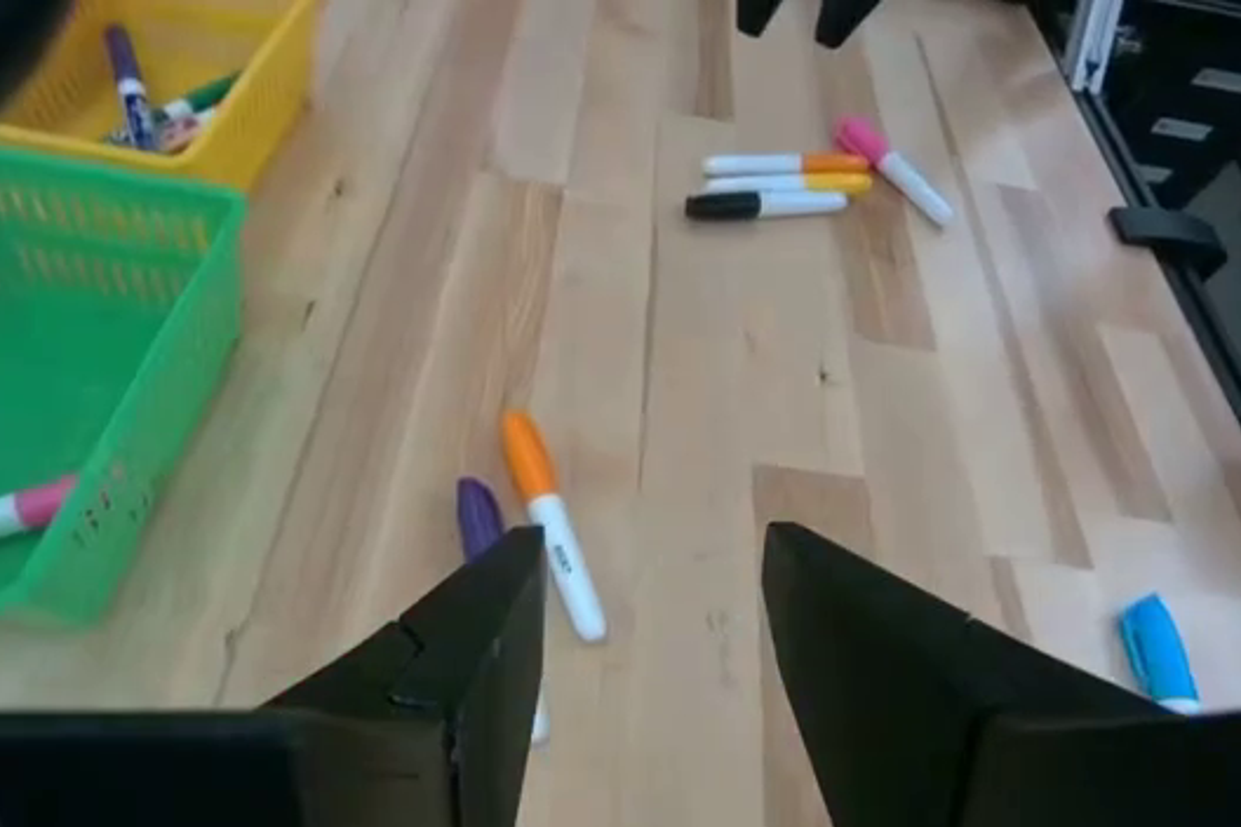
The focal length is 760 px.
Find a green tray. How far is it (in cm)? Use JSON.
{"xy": [36, 294], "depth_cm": 28.8}
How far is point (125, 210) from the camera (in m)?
0.26
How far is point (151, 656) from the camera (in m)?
0.23
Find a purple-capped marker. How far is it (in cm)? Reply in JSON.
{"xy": [480, 520], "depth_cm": 25.2}
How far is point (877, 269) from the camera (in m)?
0.37
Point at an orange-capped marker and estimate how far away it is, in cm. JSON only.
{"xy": [527, 456], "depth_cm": 26.9}
